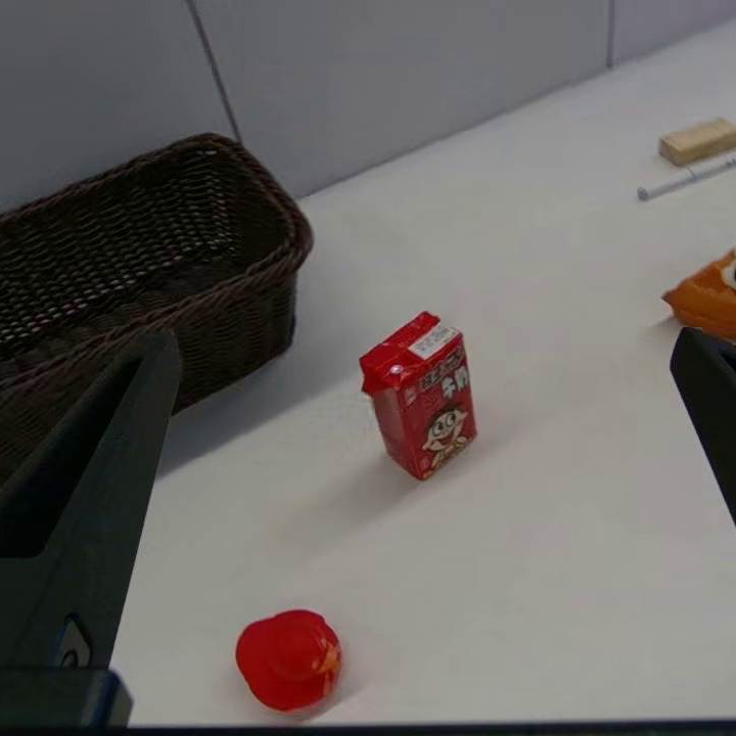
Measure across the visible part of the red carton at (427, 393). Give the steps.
Actual size ≈ 5.5 cm
Edges: (375, 415), (469, 377)
Size in pixels = sqrt((469 - 375)^2 + (415 - 377)^2) = 101 px
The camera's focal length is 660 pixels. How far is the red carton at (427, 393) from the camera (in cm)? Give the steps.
Depth = focal length * actual size / size in pixels = 660 * 5.5 / 101 = 35.9 cm
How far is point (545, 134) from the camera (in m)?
0.629
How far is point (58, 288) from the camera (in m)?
0.517
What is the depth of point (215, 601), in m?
0.357
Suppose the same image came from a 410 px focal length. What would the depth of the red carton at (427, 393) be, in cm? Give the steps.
Depth = focal length * actual size / size in pixels = 410 * 5.5 / 101 = 22.3 cm
